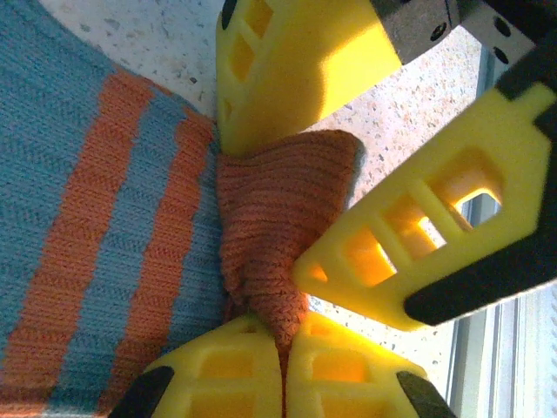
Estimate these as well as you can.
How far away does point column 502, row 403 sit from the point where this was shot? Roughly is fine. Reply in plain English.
The distance from the camera to point column 502, row 403 is 20 centimetres.
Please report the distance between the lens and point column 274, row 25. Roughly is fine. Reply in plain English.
Along the camera's viewing axis, point column 274, row 25 is 8 centimetres out.
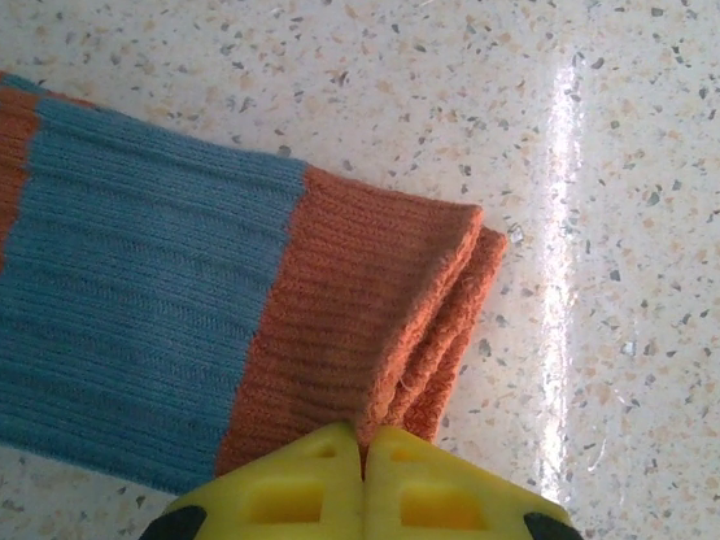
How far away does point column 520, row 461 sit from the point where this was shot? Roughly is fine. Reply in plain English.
The distance from the camera to point column 520, row 461 is 13 centimetres.
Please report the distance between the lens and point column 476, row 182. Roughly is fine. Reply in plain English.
Along the camera's viewing axis, point column 476, row 182 is 13 centimetres out.
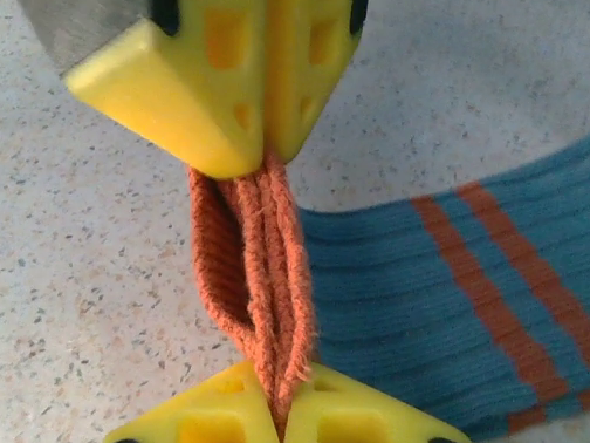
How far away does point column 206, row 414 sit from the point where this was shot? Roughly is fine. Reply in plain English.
The distance from the camera to point column 206, row 414 is 7 centimetres.
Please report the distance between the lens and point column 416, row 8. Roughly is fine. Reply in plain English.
Along the camera's viewing axis, point column 416, row 8 is 27 centimetres out.
